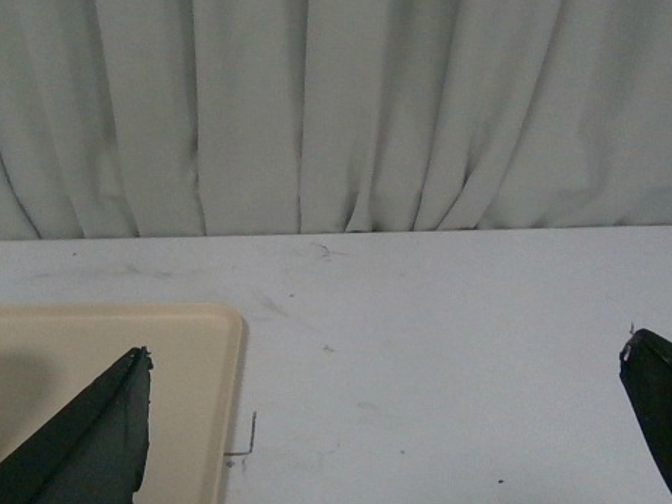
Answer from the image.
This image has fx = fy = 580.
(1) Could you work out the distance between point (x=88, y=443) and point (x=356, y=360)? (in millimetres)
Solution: The distance is about 401 millimetres.
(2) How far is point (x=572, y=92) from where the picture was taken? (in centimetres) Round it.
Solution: Maybe 52 centimetres.
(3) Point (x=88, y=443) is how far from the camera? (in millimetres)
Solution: 77 millimetres.
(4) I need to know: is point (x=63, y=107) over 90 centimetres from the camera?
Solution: no
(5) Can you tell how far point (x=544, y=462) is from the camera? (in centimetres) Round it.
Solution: 39 centimetres, roughly.
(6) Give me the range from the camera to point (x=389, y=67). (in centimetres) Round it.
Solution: Point (x=389, y=67) sits about 50 centimetres away.
